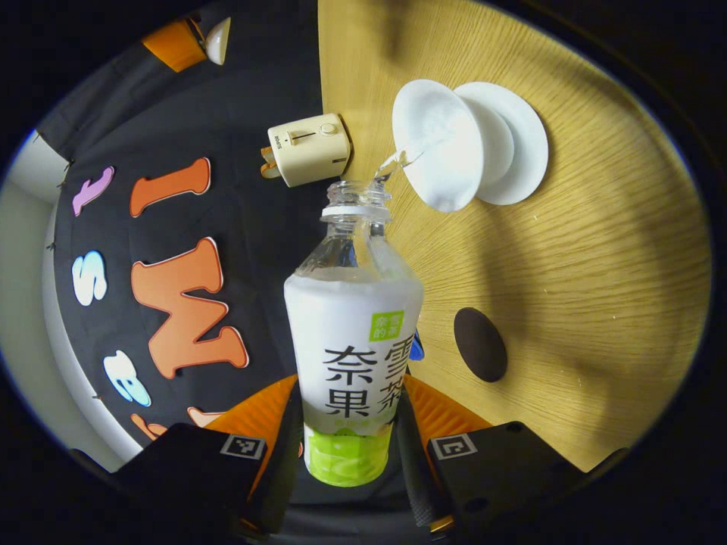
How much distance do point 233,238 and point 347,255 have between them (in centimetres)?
56.1

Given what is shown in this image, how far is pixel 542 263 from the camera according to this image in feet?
0.391

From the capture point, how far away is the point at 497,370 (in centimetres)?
19.6

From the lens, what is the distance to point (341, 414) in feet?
0.286

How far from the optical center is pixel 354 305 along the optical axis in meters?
0.076

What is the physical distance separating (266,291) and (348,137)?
1.407ft

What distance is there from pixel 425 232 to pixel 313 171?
0.339 m

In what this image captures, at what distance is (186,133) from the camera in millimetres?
428

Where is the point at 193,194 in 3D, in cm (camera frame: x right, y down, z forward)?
(-45.6, -24.4, 50.7)

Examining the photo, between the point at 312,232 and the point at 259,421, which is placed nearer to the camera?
the point at 259,421

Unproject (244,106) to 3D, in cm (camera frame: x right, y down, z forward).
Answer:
(-30.8, -51.5, 44.3)

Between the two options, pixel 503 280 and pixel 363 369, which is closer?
pixel 363 369

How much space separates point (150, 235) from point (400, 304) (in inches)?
28.55

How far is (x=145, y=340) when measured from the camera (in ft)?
1.431

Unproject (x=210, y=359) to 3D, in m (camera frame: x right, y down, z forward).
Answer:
(-0.362, 0.236, 0.458)

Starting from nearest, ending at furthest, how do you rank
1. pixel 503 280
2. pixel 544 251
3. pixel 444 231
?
1. pixel 544 251
2. pixel 503 280
3. pixel 444 231

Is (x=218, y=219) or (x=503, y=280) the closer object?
(x=503, y=280)

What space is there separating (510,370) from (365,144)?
1.363 feet

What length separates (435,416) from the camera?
86 mm

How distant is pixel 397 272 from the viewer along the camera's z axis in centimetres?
8.6

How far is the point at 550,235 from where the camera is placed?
107mm

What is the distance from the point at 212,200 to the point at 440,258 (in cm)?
58.5

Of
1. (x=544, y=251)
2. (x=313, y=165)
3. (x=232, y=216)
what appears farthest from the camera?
(x=232, y=216)
